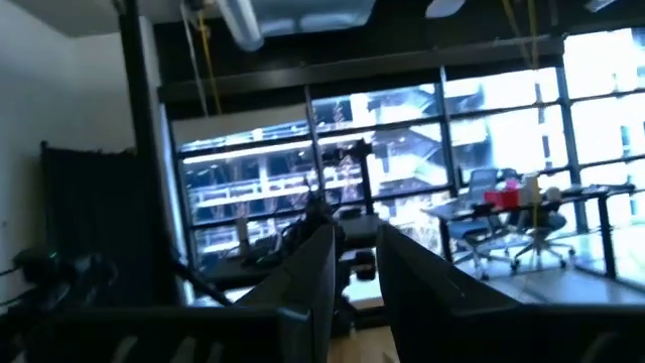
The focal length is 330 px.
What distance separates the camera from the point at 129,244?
9.417 feet

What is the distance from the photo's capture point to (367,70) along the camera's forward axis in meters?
3.732

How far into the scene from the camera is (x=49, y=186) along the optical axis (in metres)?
2.420

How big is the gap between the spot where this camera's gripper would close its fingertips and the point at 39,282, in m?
0.855

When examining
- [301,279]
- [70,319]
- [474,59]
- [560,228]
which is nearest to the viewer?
[70,319]

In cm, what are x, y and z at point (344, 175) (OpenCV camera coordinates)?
(16.8, -9.0, 379.6)

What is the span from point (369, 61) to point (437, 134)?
1168 mm

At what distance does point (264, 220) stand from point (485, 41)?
3.288 meters

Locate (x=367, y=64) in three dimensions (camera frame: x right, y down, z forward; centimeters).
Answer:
(43.1, -136.7, 373.3)

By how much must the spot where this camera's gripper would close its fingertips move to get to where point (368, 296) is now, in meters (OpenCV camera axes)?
(0.103, 0.315, 0.853)

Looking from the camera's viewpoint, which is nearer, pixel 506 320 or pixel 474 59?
pixel 506 320

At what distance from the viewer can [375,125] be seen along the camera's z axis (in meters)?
3.838

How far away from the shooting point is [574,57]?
12.640 ft

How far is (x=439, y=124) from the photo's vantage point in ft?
12.603

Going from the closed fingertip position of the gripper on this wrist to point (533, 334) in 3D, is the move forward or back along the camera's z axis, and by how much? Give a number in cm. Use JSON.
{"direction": "back", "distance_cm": 7.3}

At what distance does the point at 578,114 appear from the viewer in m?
3.855

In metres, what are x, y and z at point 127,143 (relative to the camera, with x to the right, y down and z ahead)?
(-1.902, -0.377, 3.053)

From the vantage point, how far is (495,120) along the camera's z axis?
12.638 feet

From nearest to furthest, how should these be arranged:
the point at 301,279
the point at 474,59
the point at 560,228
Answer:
the point at 301,279
the point at 560,228
the point at 474,59

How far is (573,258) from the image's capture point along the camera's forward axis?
11.134ft

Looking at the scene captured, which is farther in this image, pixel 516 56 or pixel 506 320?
pixel 516 56

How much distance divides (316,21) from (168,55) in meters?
1.808

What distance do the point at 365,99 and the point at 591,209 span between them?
9.122 ft

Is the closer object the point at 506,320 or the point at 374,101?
the point at 506,320

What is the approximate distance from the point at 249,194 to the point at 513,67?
3.430 metres

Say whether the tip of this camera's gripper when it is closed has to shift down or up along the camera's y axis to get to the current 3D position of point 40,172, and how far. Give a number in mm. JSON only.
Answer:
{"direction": "up", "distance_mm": 100}

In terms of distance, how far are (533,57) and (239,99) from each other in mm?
3466
